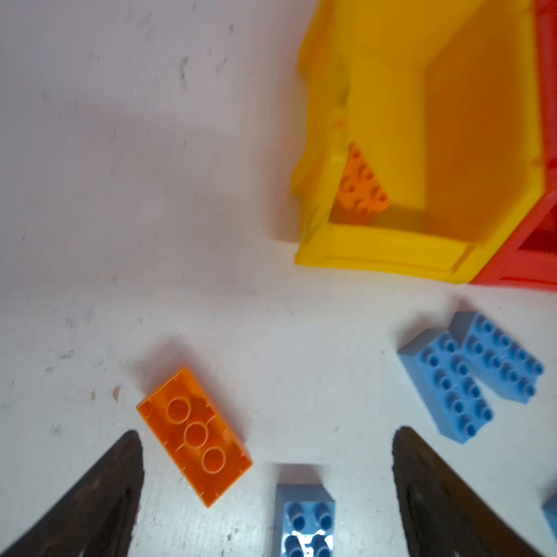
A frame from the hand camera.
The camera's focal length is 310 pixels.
### Report the longest visible dimension of the upturned orange brick. (Unit: cm)
6.5 cm

### depth from camera for the upturned orange brick
(Unit: cm)
17.4 cm

